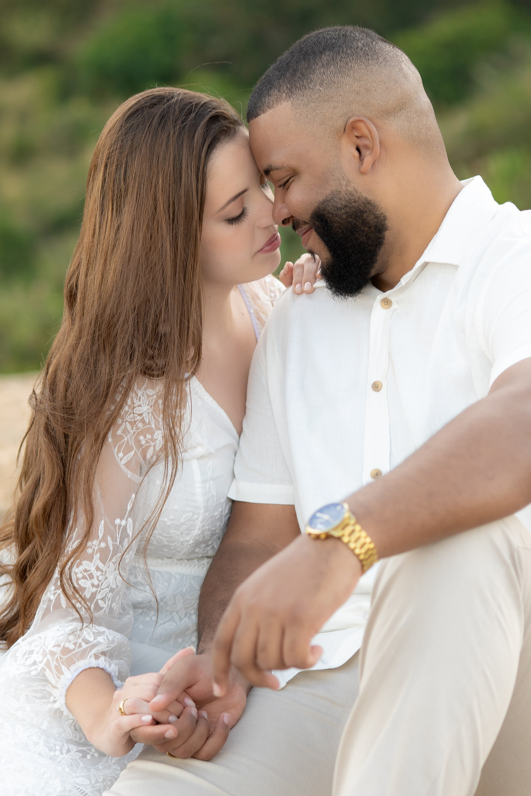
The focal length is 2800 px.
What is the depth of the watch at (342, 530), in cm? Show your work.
Endpoints: (312, 514), (377, 561)
Physical size ≈ 7.1 cm
Size in pixels = sqrt((377 - 312)^2 + (561 - 514)^2) = 80 px
Distance from the camera = focal length * physical size / size in pixels = 2800 * 7.1 / 80 = 248.5 cm
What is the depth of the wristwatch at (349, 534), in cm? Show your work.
Endpoints: (312, 514), (377, 561)
Physical size ≈ 7.1 cm
Size in pixels = sqrt((377 - 312)^2 + (561 - 514)^2) = 80 px
Distance from the camera = focal length * physical size / size in pixels = 2800 * 7.1 / 80 = 248.5 cm
